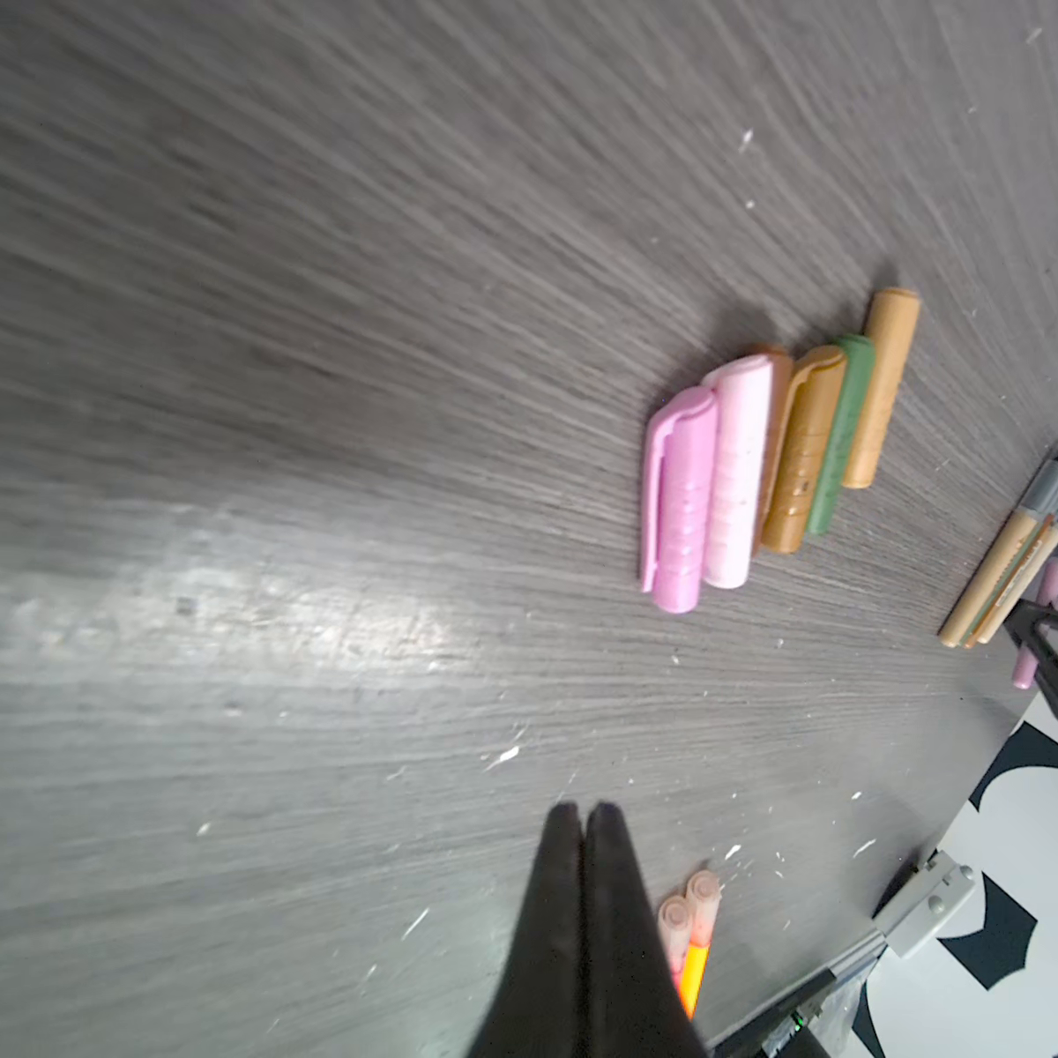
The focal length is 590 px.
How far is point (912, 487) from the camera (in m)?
0.245
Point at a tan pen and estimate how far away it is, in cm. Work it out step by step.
Position in the image: (818, 376)
Edges: (775, 551), (825, 346)
Size in pixels = sqrt((825 - 775)**2 + (551 - 346)**2) = 211 px
Actual size ~ 5.8 cm
Distance = focal length * actual size / size in pixels = 590 * 5.8 / 211 = 16.2 cm
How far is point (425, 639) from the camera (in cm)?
13.4
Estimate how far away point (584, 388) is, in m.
0.130
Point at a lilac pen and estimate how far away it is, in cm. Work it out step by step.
Position in the image: (683, 428)
Edges: (664, 609), (686, 389)
Size in pixels = sqrt((686 - 664)**2 + (609 - 389)**2) = 221 px
Actual size ~ 5.6 cm
Distance = focal length * actual size / size in pixels = 590 * 5.6 / 221 = 15.0 cm
